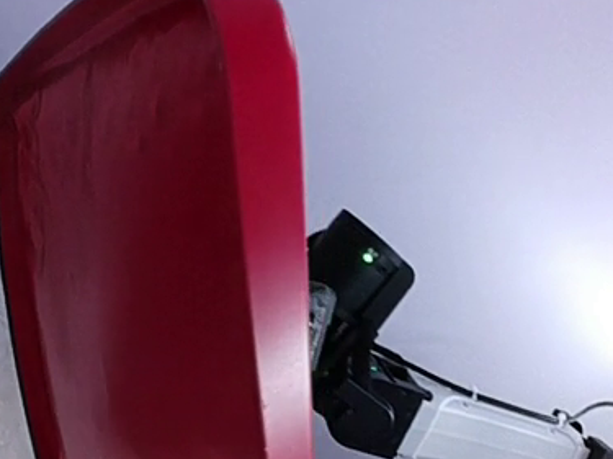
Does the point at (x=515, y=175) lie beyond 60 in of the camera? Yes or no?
No

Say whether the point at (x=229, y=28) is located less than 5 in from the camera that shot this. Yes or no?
Yes

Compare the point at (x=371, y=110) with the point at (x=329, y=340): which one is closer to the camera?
The point at (x=329, y=340)

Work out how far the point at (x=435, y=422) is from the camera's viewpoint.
About 16.1 in

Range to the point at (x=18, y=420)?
About 15.4 in

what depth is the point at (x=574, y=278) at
About 27.2 in

